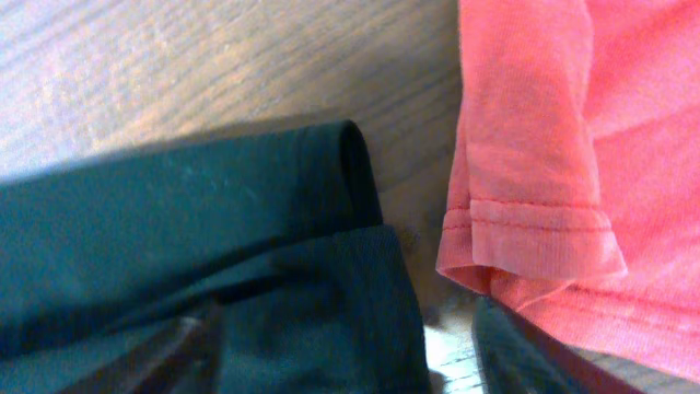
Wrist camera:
| greater camera distance (the spot at pixel (201, 91), the spot at pixel (409, 300)) | the spot at pixel (201, 91) |
| which farther the spot at pixel (151, 169) vs the spot at pixel (500, 241) | the spot at pixel (151, 169) |
| the spot at pixel (197, 289) distance from viewpoint | 141 mm |
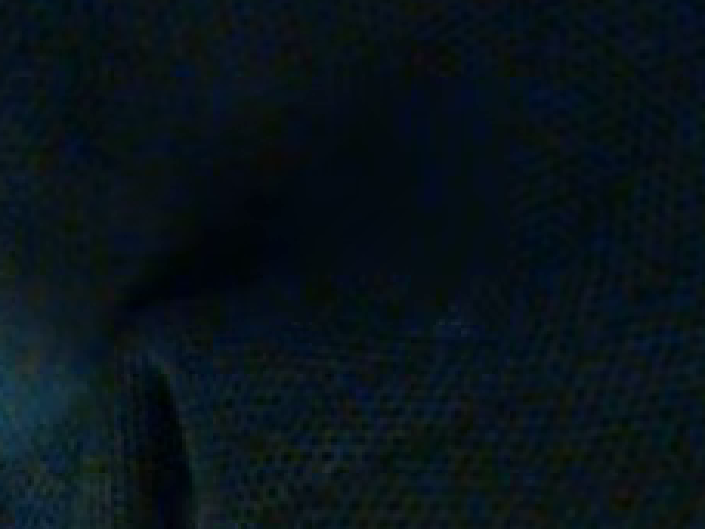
| the spot at pixel (245, 521) distance from viewpoint | 82 mm |
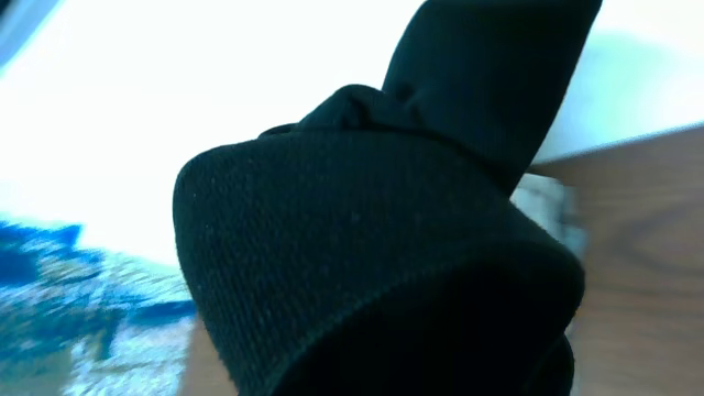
| the spot at pixel (12, 289) distance from viewpoint | 435 mm |
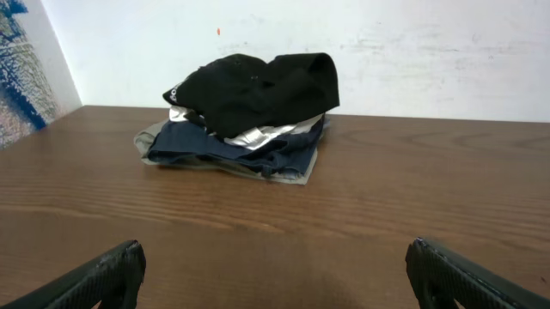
| the spot at pixel (511, 156) distance from viewpoint | 467 mm |
